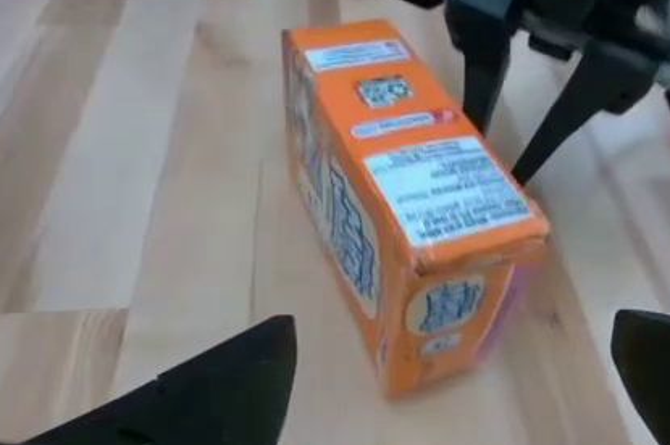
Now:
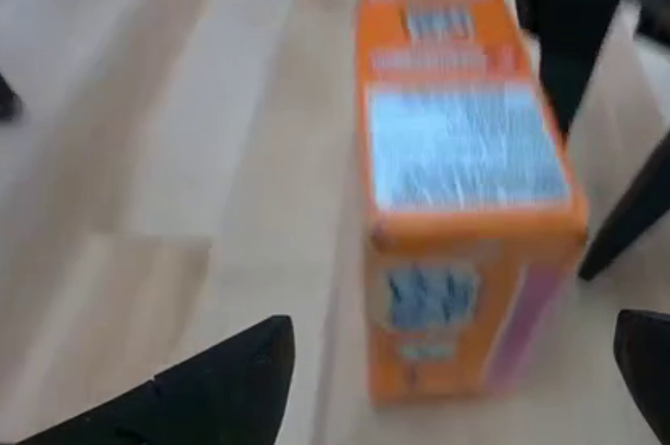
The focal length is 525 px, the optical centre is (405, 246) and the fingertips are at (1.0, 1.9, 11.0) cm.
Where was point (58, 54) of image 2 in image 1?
out of view
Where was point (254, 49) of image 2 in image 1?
[156, 112]
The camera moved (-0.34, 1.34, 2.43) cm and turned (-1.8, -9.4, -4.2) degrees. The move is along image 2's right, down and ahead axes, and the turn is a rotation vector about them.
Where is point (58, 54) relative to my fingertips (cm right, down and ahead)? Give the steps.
Same point in image 1: out of view, so can't triangulate
Depth ≈ 25.9 cm
Right of the camera ≈ -17.3 cm
Down from the camera ≈ -9.7 cm
From the fingertips = (right, down, depth) - fingertips = (-17.3, -9.7, 25.9) - (1.0, 1.9, 11.0) = (-18.3, -11.6, 14.9) cm
Between the fingers? no
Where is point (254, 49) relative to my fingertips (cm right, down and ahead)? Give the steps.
Same point in image 1: (156, 112)
Lens distortion: small
With the camera's turn undone = (156, 112) rotated by (1.8, 9.4, 4.2) degrees = (263, 89)
Shift in y = 89 - 49 = 40 px
Pixels from centre = 89 - 246 = -157 px
Depth = (focal length · move down - pixels from centre · move ahead) / shift = (525 · 1.34 - (-157) · 2.43) / 40 = (703.5 - (-381.51)) / 40 = 1085.01 / 40 = 27.1 cm
Right of the camera = (x - centre x) · depth / focal length = (254 - 405) · 27.1 / 525 = -7.8 cm
Down from the camera = (y - centre y) · depth / focal length = (49 - 246) · 27.1 / 525 = -10.2 cm
From the fingertips = (right, down, depth) - fingertips = (-7.8, -10.2, 27.1) - (1.0, 1.9, 11.0) = (-8.8, -12.1, 16.1) cm
Between the fingers? no
